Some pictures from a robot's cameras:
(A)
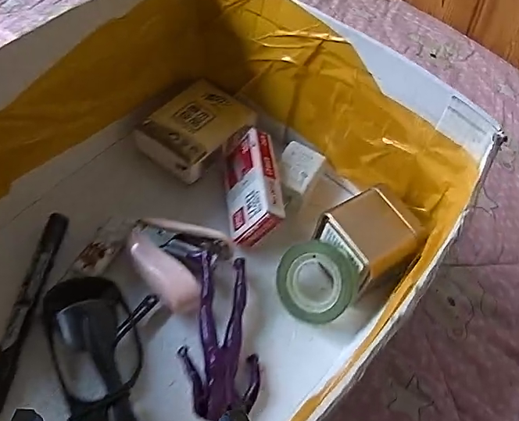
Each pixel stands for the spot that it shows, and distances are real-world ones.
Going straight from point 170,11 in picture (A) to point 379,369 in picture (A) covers 0.264m.
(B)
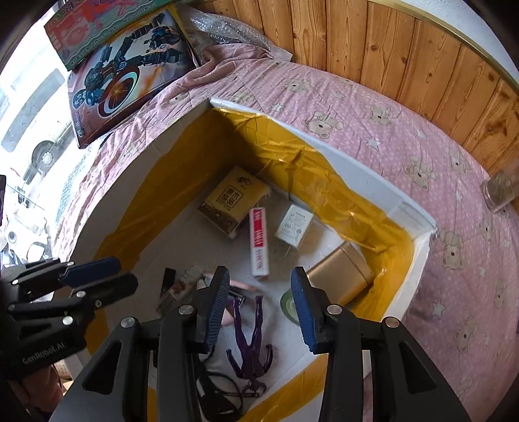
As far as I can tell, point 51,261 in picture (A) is 0.270m from the camera.
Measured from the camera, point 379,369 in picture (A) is 0.270m away.
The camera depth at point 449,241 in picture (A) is 0.179m.
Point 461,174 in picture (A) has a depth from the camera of 0.265m.
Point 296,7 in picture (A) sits 0.276m from the camera.
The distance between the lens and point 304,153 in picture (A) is 0.333m.
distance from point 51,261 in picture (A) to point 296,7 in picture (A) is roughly 0.216m
